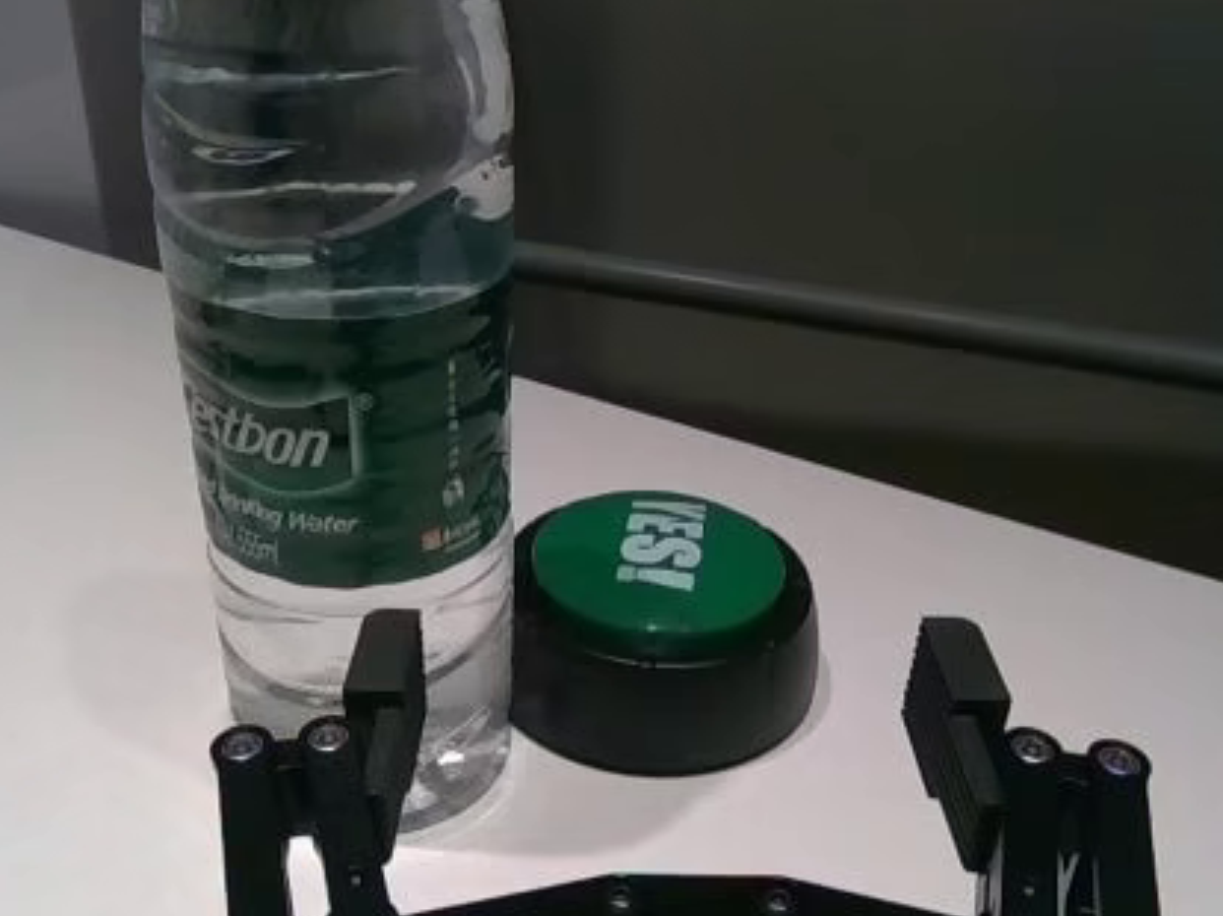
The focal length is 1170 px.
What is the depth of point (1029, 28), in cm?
74.5
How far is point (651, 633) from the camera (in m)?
0.273
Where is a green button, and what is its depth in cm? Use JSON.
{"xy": [660, 571], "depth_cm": 29.0}
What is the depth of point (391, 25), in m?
0.178
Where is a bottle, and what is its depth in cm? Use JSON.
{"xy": [326, 31], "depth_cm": 17.5}
